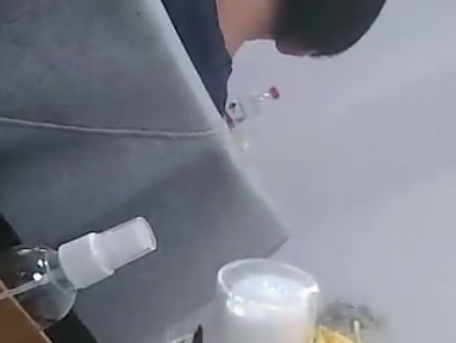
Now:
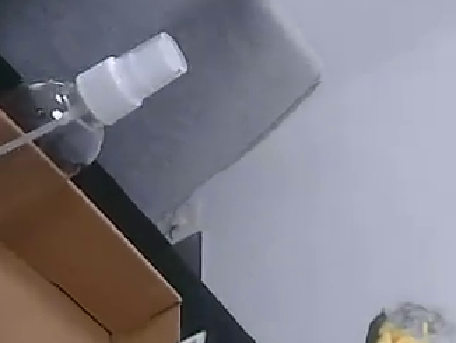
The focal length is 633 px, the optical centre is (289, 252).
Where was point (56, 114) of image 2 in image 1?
[36, 276]
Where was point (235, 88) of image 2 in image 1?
[210, 247]
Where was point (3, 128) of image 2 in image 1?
out of view
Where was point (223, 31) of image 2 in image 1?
[203, 197]
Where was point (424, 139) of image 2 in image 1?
[391, 300]
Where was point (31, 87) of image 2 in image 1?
[19, 252]
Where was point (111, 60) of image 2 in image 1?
[91, 235]
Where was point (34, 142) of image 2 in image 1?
[14, 297]
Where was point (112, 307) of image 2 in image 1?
out of view
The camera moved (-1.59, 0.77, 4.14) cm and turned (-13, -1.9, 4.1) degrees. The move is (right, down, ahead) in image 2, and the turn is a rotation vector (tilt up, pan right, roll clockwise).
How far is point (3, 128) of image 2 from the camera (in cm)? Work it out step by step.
In image 1: out of view, so can't triangulate
Depth by eye: about 27.9 cm
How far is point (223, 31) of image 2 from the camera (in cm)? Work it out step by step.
In image 1: (203, 197)
Lens distortion: small
Without the rotation = (203, 197) rotated by (13, 1.9, -4.1) degrees = (212, 53)
Disparity in y = 53 - 31 = 22 px
Pixels from centre = 53 - 252 = -199 px
Depth = (focal length * move down - pixels from centre * move ahead) / disparity = (633 * 0.77 - (-199) * 4.14) / 22 = (487.41 - (-823.86)) / 22 = 1311.27 / 22 = 59.6 cm
